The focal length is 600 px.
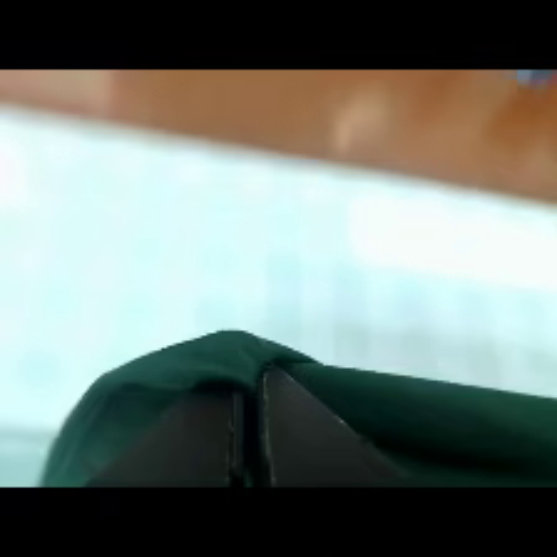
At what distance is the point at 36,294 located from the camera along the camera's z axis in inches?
20.18

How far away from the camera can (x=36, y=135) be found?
0.584 m

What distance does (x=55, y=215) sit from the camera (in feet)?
1.808

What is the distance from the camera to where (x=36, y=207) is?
1.805ft

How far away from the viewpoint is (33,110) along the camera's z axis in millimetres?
593
